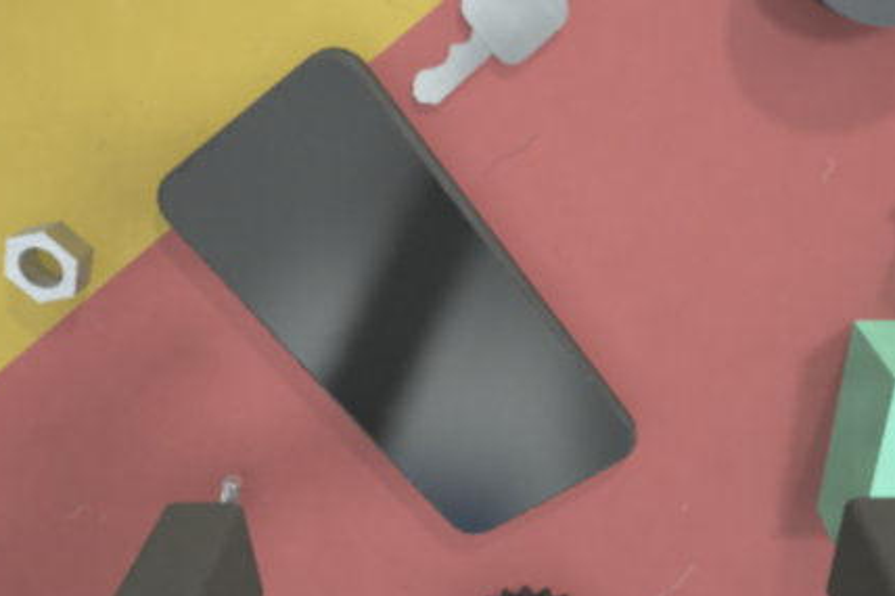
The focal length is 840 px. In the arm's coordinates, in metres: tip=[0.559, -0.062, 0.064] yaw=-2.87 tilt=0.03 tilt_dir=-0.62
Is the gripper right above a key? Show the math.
Key: pixel (496, 36)
Where the gripper would land: (545, 167)
Offset right in the picture ≈ -0.011 m
Offset up in the picture ≈ 0.033 m
Picture right, in the arm's axes = (cos(yaw), sin(yaw)) = (cos(-2.87), sin(-2.87)) = (-0.963, -0.268)
Picture up, in the arm's axes = (-sin(yaw), cos(yaw)) = (0.268, -0.963)
Move = offset right × picture right + offset up × picture up = -0.011 × (-0.963, -0.268) + 0.033 × (0.268, -0.963) = (0.019, -0.029) m
Goal = tip + move = (0.559, -0.062) + (0.019, -0.029) = (0.578, -0.091) m
Distance to move = √(0.019² + (-0.029)²) = 0.035 m
Lined up (within 0.02 m)? 0.035 ≥ 0.02, so no
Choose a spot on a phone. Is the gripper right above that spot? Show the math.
Phone: pixel (396, 295)
Where the gripper would land: (545, 167)
Offset right in the picture ≈ -0.042 m
Offset up in the picture ≈ -0.034 m
Picture right, in the arm's axes = (cos(yaw), sin(yaw)) = (cos(-2.87), sin(-2.87)) = (-0.963, -0.268)
Picture up, in the arm's axes = (-sin(yaw), cos(yaw)) = (0.268, -0.963)
Move = offset right × picture right + offset up × picture up = -0.042 × (-0.963, -0.268) + (-0.034) × (0.268, -0.963) = (0.031, 0.044) m
Goal = tip + move = (0.559, -0.062) + (0.031, 0.044) = (0.590, -0.018) m
Distance to move = √(0.031² + 0.044²) = 0.054 m
Lined up (within 0.02 m)? 0.054 ≥ 0.02, so no
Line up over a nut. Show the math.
Nut: pixel (38, 272)
Where the gripper would land: (545, 167)
Offset right in the picture ≈ -0.146 m
Offset up in the picture ≈ -0.027 m
Picture right, in the arm's axes = (cos(yaw), sin(yaw)) = (cos(-2.87), sin(-2.87)) = (-0.963, -0.268)
Picture up, in the arm's axes = (-sin(yaw), cos(yaw)) = (0.268, -0.963)
Move = offset right × picture right + offset up × picture up = -0.146 × (-0.963, -0.268) + (-0.027) × (0.268, -0.963) = (0.133, 0.065) m
Goal = tip + move = (0.559, -0.062) + (0.133, 0.065) = (0.692, 0.003) m
Distance to move = √(0.133² + 0.065²) = 0.148 m
Lined up before the move (within 0.02 m)? 0.148 ≥ 0.02, so no
